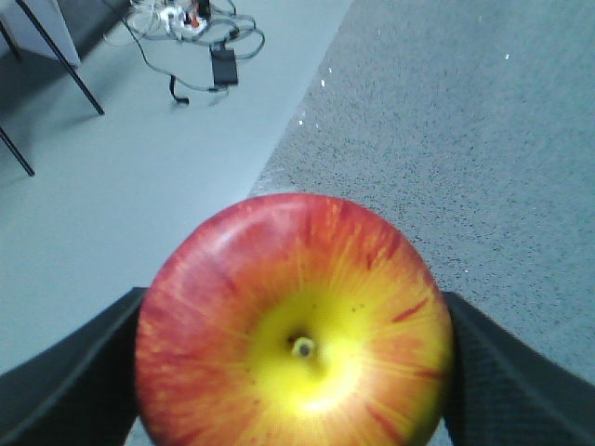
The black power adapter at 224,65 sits 1972 millimetres from the camera.
